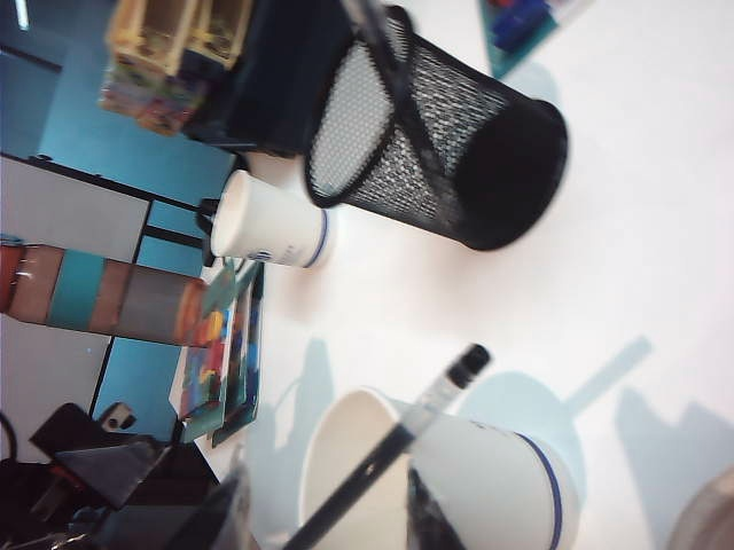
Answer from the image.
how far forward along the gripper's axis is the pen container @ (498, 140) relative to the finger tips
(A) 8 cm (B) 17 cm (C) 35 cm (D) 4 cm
(B)
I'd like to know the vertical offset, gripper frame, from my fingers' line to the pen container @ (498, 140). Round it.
1 cm up.
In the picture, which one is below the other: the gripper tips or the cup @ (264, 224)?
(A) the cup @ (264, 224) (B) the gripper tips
(B)
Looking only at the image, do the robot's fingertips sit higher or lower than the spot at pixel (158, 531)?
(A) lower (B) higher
(B)
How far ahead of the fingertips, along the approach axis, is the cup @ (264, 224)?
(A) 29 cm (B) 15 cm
(A)
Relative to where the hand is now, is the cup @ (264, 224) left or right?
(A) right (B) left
(B)
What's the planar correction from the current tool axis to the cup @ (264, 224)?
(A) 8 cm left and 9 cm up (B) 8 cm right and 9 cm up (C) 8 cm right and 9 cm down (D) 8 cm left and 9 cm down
(D)
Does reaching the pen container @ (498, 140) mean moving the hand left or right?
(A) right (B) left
(A)
